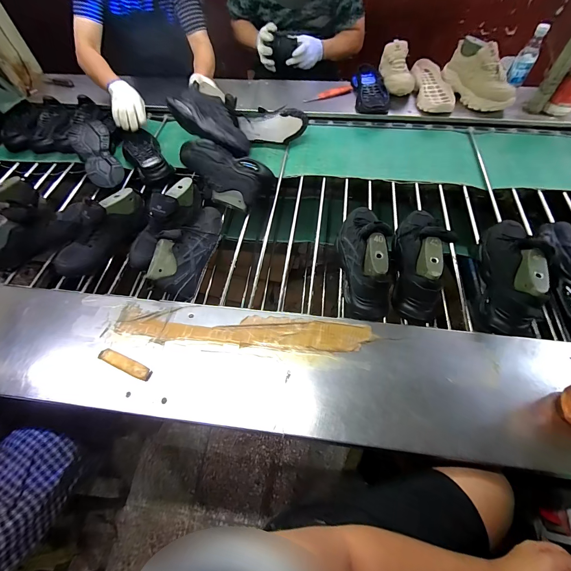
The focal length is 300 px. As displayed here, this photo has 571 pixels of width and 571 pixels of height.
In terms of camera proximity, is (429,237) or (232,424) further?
(429,237)

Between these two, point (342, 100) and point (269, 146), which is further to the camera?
point (342, 100)

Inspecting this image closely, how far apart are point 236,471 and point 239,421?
0.802 m

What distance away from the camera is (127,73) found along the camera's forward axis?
1286 millimetres

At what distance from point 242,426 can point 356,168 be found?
0.836m

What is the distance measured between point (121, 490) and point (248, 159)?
4.296 feet

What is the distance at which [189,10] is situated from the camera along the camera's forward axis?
124.8cm

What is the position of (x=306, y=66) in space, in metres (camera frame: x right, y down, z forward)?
(0.094, -1.000, 1.364)

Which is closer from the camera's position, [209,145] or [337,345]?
[337,345]

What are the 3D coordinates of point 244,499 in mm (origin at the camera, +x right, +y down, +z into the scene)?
(-153, 806, 1125)

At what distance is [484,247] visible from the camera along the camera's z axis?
29.48 inches

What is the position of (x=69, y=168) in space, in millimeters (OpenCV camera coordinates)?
(-777, -423, 1074)

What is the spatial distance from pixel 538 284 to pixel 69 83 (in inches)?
77.63

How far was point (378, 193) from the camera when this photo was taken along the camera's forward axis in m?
1.388

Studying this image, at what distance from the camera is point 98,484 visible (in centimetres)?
115.9

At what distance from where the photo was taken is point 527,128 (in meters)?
1.151

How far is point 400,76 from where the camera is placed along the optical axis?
1.148 metres

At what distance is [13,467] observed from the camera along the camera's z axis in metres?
0.662

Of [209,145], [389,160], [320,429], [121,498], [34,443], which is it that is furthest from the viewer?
[121,498]

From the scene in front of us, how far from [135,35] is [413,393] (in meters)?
1.709

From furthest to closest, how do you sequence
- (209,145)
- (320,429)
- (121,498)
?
(121,498)
(209,145)
(320,429)

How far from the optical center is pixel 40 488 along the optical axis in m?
0.656

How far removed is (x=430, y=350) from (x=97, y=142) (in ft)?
3.937
